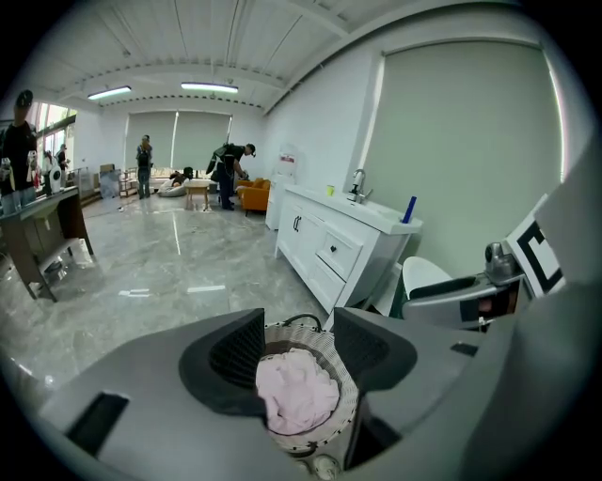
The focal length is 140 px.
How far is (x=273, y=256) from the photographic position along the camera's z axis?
1575 millimetres

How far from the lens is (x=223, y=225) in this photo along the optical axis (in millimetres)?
2078

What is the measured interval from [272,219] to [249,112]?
404.6 cm

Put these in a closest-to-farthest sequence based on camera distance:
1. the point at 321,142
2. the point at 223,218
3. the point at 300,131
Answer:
the point at 321,142 → the point at 300,131 → the point at 223,218

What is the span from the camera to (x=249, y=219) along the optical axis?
2531mm

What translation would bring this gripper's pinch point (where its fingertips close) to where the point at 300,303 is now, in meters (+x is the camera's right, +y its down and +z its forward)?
(0.002, 0.446, 0.939)

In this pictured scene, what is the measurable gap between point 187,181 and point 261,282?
4327 millimetres

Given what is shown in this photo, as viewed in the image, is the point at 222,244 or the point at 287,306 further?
the point at 222,244

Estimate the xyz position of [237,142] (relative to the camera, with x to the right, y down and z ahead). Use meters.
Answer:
(-1.942, -3.091, 3.749)

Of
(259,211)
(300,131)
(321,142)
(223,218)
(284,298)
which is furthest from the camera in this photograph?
(259,211)

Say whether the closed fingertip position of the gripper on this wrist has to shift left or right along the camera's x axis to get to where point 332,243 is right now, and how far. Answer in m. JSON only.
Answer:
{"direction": "right", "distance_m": 0.175}

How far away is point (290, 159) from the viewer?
192.2 cm

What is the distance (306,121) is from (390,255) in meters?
2.230

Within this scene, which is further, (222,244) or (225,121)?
(225,121)

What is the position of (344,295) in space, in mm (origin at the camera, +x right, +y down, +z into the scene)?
(240, 293, 700)

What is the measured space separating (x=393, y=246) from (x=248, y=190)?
96.41 inches

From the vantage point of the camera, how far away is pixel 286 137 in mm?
2432

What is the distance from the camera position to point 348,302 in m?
0.720

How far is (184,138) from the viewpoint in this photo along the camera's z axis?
122.47 inches

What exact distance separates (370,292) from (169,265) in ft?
5.795

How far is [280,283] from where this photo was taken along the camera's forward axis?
1220 millimetres

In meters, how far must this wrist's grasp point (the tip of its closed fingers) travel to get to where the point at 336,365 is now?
0.550

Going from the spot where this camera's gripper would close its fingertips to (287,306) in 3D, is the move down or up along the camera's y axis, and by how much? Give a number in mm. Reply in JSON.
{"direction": "down", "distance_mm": 446}

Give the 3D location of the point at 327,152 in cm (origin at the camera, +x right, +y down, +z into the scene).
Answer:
(32.6, -100.0, 145.2)

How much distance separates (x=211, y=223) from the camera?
2088 millimetres

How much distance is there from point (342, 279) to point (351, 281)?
0.201 ft

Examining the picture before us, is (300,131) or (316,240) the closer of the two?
(316,240)
